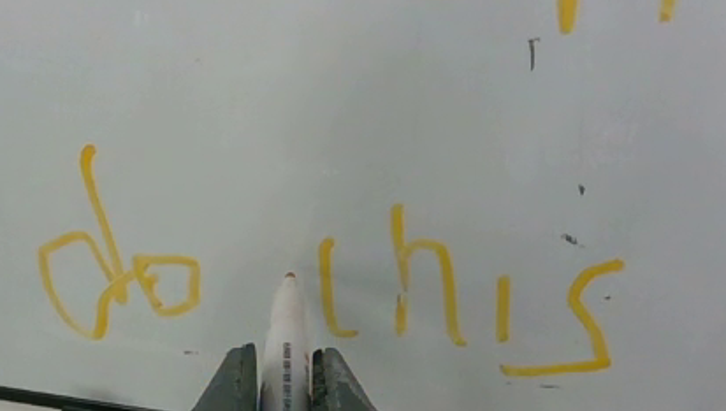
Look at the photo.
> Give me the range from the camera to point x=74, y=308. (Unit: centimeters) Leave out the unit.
23.3
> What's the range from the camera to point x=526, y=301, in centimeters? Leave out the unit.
21.7
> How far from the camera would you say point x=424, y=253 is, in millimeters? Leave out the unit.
213
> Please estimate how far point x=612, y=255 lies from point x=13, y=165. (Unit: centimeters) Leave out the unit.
17.0
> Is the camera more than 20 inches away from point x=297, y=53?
No.
